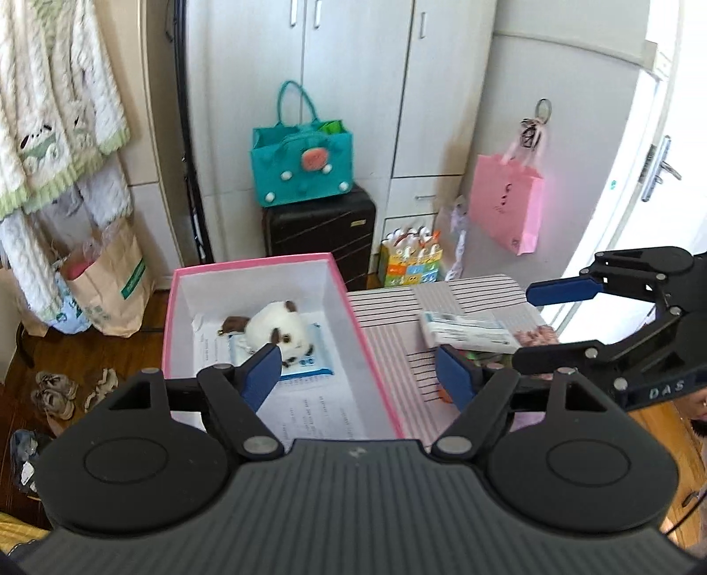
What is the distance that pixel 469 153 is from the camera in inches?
47.87

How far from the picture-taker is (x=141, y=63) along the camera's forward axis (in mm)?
698

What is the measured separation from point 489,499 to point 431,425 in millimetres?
350

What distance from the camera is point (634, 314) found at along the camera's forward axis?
1103 mm

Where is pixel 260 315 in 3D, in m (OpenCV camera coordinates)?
(-0.107, 0.045, 0.358)

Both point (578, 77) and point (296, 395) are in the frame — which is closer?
point (296, 395)

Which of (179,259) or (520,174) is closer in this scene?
(520,174)

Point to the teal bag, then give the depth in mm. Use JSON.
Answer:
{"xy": [303, 164], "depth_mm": 845}

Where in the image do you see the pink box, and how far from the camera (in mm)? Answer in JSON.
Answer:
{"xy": [346, 361], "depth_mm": 377}

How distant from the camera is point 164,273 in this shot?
1.233 meters

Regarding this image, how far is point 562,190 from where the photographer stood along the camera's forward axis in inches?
31.60

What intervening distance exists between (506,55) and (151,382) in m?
1.305

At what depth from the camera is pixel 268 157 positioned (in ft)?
2.637

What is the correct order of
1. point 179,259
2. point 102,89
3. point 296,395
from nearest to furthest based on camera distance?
point 296,395
point 102,89
point 179,259

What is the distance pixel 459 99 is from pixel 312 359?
108.1 cm

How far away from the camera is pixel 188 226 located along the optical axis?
126.0cm

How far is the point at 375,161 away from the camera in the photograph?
112.1 centimetres

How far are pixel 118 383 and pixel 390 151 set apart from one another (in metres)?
1.288

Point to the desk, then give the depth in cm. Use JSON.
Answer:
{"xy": [389, 310], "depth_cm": 49.2}

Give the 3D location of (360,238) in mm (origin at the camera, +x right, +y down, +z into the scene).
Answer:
(16, -116, 1041)

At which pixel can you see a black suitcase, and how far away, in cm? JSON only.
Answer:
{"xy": [321, 228], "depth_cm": 96.0}

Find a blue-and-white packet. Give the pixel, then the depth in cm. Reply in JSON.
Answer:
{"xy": [309, 367], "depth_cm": 38.3}
